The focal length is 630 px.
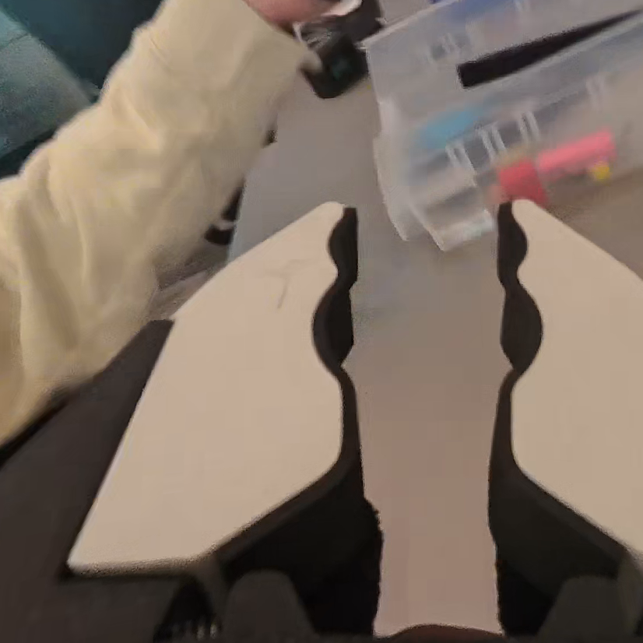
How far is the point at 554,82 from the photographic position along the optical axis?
0.33 meters

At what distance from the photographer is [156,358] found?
0.303ft

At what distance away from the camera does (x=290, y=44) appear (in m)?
0.36

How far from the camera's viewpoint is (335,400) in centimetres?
8.2

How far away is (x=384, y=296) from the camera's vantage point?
0.44 metres
